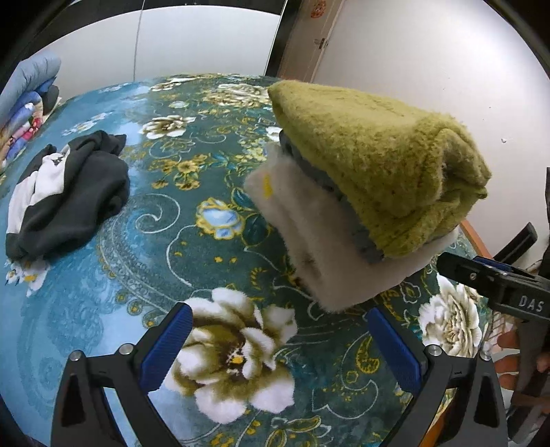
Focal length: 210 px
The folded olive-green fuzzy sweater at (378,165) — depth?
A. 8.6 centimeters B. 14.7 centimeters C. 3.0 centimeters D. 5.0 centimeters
A
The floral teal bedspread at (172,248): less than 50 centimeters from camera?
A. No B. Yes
B
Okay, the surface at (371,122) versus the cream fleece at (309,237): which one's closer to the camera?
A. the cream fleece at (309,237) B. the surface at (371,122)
B
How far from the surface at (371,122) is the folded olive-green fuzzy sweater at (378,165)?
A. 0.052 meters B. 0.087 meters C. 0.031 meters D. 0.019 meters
C
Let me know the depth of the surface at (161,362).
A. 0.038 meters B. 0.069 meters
B
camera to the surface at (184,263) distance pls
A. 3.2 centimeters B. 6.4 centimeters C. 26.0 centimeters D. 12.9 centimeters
C
